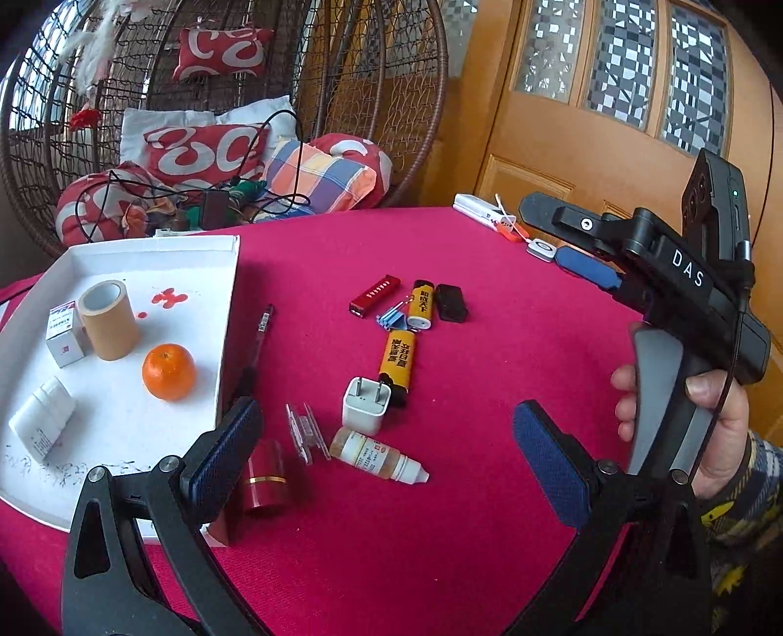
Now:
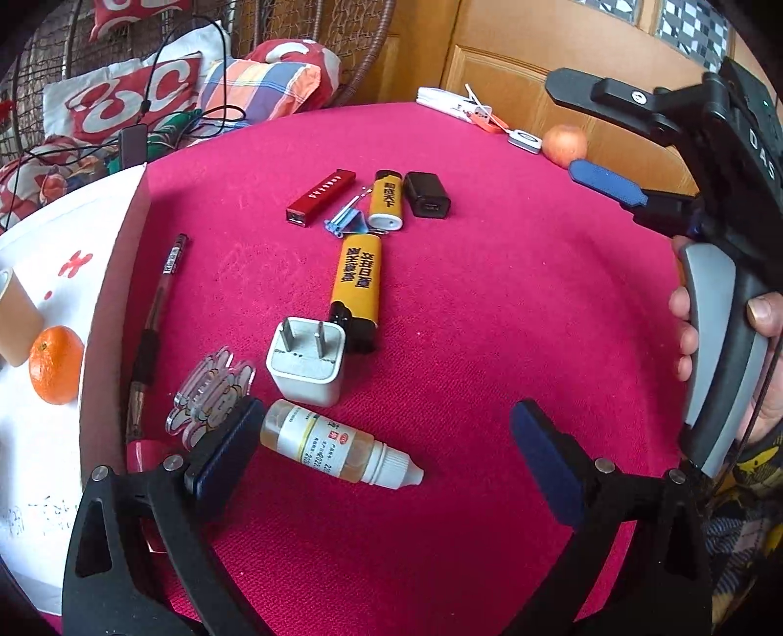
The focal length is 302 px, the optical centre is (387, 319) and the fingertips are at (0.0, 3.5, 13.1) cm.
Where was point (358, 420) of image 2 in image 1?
[392, 443]
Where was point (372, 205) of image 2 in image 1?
[410, 309]
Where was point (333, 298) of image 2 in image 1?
[381, 371]
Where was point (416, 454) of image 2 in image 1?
[426, 465]
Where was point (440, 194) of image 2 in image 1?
[460, 305]
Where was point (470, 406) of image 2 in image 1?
[464, 445]
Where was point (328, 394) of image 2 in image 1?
[376, 425]
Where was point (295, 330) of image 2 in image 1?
[362, 384]
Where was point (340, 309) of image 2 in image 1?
[385, 378]
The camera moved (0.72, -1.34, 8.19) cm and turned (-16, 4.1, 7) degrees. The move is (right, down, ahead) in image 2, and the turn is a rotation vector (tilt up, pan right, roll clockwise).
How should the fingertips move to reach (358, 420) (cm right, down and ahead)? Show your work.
Same point in image 1: (392, 443)
Lens distortion: too large to triangulate
Estimated depth ~ 12.0 cm
Right of the camera ~ -1.2 cm
Down from the camera ~ 4.2 cm
From the fingertips = (right, down, depth) - fingertips = (-1.2, 4.2, 12.0) - (0.0, 3.5, 13.1) = (-1.2, 0.7, -1.1) cm
Between the fingers? yes
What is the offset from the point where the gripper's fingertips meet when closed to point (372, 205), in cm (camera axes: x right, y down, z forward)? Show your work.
Same point in image 1: (410, 309)
Lens distortion: too large to triangulate
Estimated depth ~ 20.4 cm
Right of the camera ~ -1.1 cm
Down from the camera ~ -8.2 cm
From the fingertips = (right, down, depth) - fingertips = (-1.1, -8.2, 20.4) - (0.0, 3.5, 13.1) = (-1.1, -11.7, 7.3) cm
Between the fingers? no
